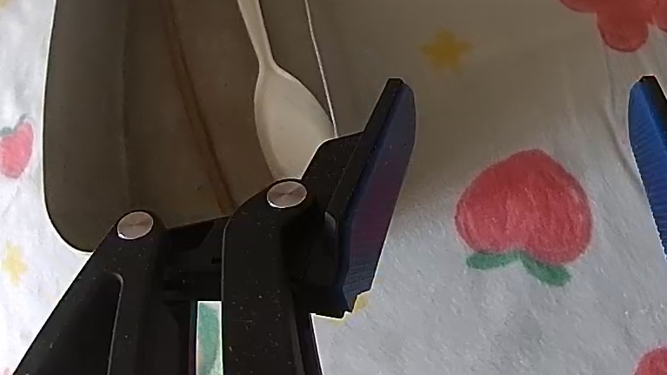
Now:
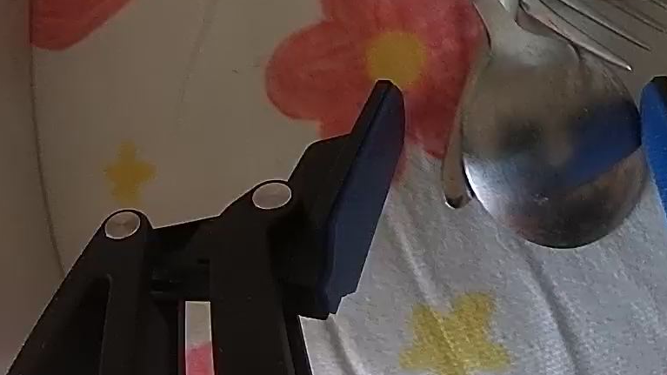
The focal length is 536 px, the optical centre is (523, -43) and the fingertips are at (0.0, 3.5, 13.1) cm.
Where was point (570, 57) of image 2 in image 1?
out of view
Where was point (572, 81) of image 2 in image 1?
out of view
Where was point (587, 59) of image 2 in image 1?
out of view
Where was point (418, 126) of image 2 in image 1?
[653, 16]
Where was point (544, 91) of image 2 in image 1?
out of view
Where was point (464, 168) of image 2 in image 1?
out of view
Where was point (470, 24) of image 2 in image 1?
out of view
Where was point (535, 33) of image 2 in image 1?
out of view
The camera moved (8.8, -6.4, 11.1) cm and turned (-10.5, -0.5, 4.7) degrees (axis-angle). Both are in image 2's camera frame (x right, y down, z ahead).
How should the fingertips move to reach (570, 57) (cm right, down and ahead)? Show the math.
Same point in image 1: out of view, so can't triangulate
Depth by eye: about 12.3 cm
Right of the camera = (x - centre x) * depth / focal length = (570 - 523) * 12.3 / 536 = 1.1 cm
Down from the camera = (y - centre y) * depth / focal length = (57 - (-43)) * 12.3 / 536 = 2.3 cm
From the fingertips = (right, down, depth) - fingertips = (1.1, 2.3, 12.3) - (0.0, 3.5, 13.1) = (1.1, -1.2, -0.8) cm
Would closing now pinch that exact spot? maybe
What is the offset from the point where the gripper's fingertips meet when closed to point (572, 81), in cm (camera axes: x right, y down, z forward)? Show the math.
Same point in image 1: out of view, so can't triangulate
Depth by eye: about 11.7 cm
Right of the camera = (x - centre x) * depth / focal length = (572 - 523) * 11.7 / 536 = 1.1 cm
Down from the camera = (y - centre y) * depth / focal length = (81 - (-43)) * 11.7 / 536 = 2.7 cm
From the fingertips = (right, down, depth) - fingertips = (1.1, 2.7, 11.7) - (0.0, 3.5, 13.1) = (1.1, -0.8, -1.4) cm
Would closing now pinch that exact spot? maybe
